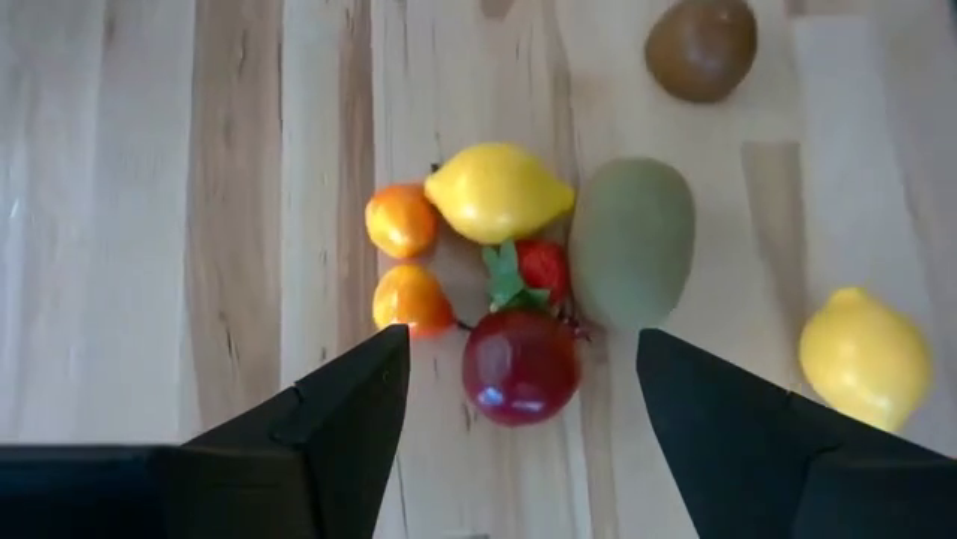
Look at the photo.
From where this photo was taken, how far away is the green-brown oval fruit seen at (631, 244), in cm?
18.3 cm

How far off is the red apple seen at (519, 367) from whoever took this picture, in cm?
17.6 cm

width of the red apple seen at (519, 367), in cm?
4.4 cm

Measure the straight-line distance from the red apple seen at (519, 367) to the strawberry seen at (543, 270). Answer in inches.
1.7 in

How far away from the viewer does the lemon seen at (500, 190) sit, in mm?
193 mm

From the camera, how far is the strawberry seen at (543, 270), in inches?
7.7 in

